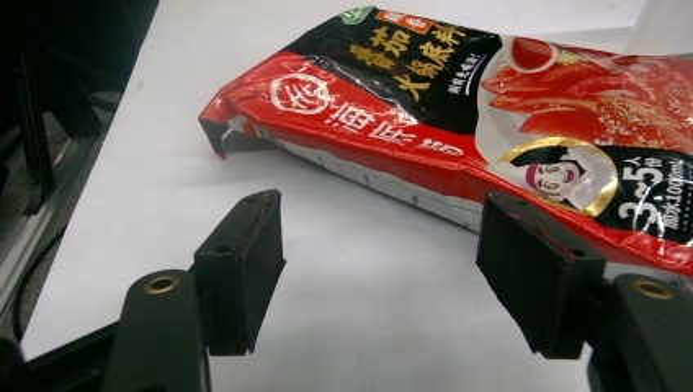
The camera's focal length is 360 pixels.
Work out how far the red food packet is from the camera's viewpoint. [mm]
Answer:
163
